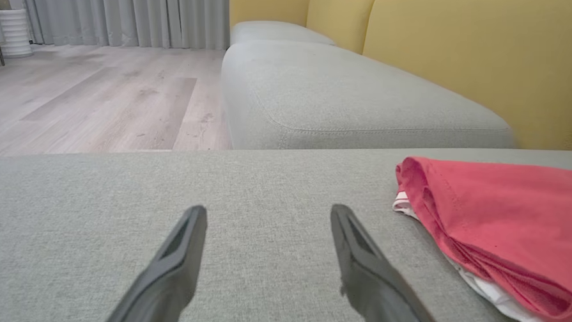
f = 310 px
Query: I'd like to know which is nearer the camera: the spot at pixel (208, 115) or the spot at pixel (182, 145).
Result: The spot at pixel (182, 145).
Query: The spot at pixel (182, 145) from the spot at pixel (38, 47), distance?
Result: 2.73 m.
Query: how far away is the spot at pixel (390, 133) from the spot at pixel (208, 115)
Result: 1.12 m.
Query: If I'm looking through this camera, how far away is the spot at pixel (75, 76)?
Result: 2.02 m.
